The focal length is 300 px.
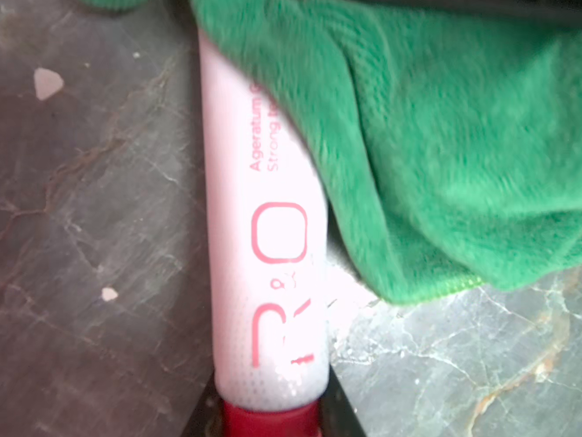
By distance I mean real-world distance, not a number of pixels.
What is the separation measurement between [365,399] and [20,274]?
11.9cm

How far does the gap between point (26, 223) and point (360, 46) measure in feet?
0.354

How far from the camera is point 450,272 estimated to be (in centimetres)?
9.6

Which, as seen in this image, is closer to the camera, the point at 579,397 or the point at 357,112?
the point at 357,112

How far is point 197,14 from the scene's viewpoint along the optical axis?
75mm

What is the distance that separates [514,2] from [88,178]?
0.118 m

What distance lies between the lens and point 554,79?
7.5cm

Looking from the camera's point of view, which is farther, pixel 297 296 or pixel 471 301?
pixel 471 301

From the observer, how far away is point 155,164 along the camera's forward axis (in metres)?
0.091

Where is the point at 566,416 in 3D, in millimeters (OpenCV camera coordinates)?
(106, 71, 125)

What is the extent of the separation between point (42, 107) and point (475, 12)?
119mm

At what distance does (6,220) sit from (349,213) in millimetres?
102

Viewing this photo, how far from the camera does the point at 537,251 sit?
0.095m

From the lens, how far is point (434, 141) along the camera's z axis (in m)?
0.080

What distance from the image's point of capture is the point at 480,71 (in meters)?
0.077

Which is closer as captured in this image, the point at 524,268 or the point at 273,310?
the point at 273,310

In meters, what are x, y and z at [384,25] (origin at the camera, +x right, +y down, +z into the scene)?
(0.024, -0.046, 0.076)

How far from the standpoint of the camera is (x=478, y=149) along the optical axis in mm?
79

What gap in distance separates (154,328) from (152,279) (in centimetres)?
1.5

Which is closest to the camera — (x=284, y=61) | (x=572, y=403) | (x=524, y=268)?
(x=284, y=61)

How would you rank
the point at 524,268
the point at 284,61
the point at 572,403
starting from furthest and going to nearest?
the point at 572,403, the point at 524,268, the point at 284,61

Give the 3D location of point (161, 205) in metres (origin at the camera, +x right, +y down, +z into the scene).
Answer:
(-0.042, -0.004, 0.092)

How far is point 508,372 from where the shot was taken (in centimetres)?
11.9
